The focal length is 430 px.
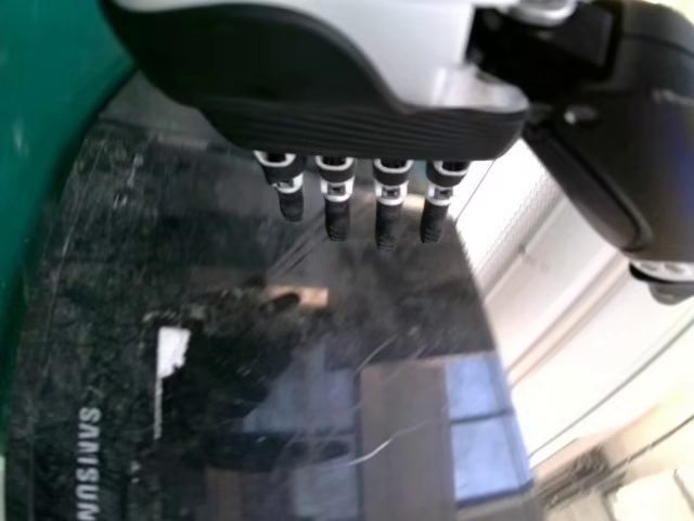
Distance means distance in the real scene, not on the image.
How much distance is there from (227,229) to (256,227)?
0.055 ft

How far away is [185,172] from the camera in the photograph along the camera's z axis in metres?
0.23

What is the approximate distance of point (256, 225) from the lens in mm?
231

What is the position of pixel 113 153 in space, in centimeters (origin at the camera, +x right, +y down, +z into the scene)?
(-14.2, -5.6, 21.9)

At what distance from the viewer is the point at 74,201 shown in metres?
0.20

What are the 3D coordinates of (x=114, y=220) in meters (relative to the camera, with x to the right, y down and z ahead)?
(-0.126, -0.015, 0.198)

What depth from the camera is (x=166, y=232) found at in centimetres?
20.6

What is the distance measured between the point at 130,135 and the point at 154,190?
48 millimetres

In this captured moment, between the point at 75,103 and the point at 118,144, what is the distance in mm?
42

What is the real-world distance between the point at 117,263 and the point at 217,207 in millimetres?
63

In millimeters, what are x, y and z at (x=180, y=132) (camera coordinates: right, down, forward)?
(-113, -75, 253)

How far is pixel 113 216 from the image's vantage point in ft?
0.66

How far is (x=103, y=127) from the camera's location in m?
0.23

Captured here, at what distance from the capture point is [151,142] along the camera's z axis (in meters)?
0.23

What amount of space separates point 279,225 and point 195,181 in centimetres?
5.5

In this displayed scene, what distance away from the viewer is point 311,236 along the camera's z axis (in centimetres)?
24.4

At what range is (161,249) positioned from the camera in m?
0.20
